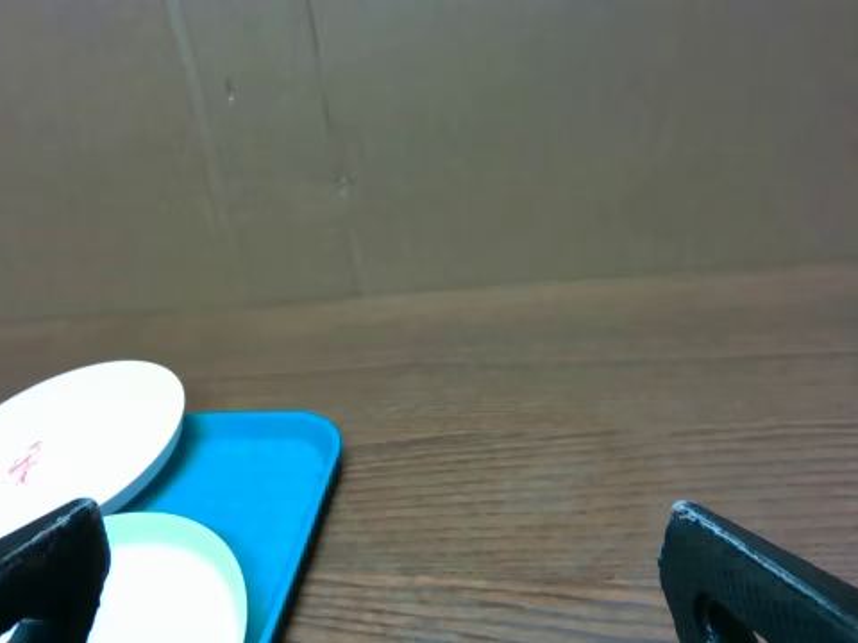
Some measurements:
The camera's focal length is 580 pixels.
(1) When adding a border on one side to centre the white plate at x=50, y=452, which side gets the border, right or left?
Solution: Left.
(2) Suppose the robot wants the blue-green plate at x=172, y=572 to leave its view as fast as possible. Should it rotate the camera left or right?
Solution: Right.
